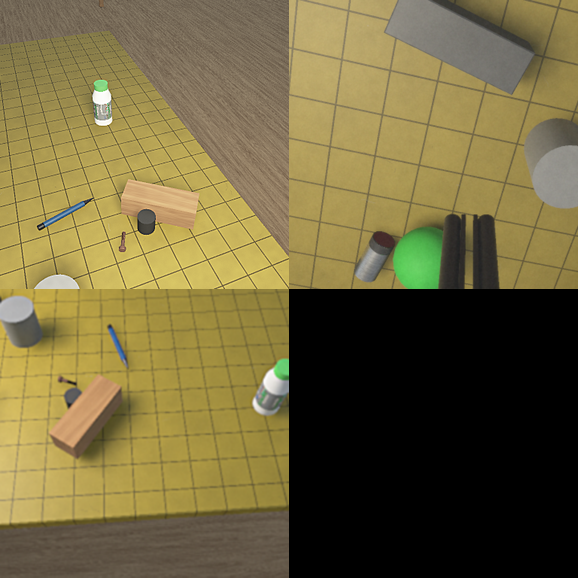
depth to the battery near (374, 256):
51.1 centimetres
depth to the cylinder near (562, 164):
41.4 centimetres
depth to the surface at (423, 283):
47.0 centimetres
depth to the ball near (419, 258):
46.9 centimetres
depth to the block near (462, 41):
39.5 centimetres
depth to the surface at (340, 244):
53.8 centimetres
